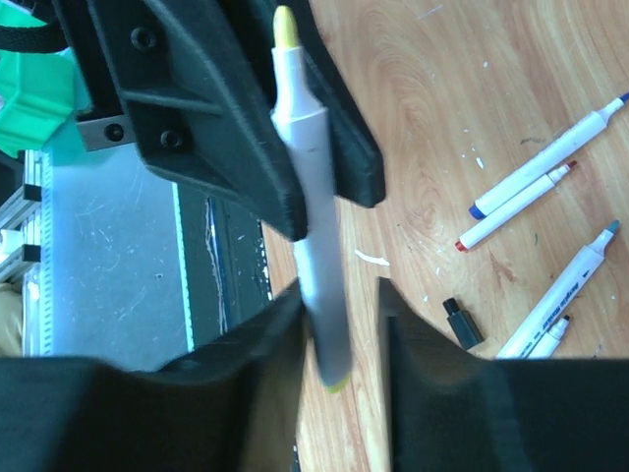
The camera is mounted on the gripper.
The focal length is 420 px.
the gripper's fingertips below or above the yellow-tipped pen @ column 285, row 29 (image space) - Below.
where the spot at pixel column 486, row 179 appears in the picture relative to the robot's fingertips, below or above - Above.
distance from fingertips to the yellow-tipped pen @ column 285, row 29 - 8.8 cm.
